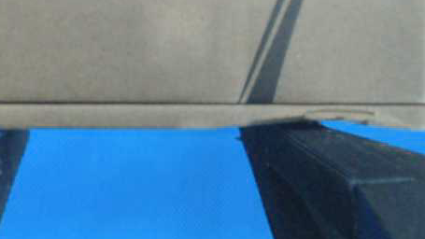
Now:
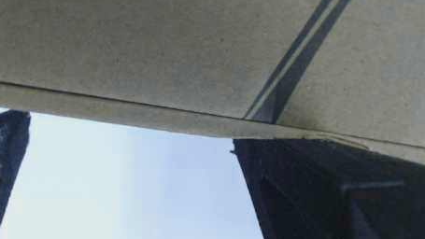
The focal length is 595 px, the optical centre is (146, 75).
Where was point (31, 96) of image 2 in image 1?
moved
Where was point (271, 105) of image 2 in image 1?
moved
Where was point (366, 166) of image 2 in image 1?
on the gripper
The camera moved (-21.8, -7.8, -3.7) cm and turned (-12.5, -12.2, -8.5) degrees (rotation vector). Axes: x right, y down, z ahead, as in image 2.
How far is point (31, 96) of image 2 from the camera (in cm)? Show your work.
In image 1: it moved, so can't triangulate
Estimated depth ≈ 13.0 cm
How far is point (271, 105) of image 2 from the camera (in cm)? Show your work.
In image 1: it moved, so can't triangulate
Estimated depth ≈ 13.1 cm
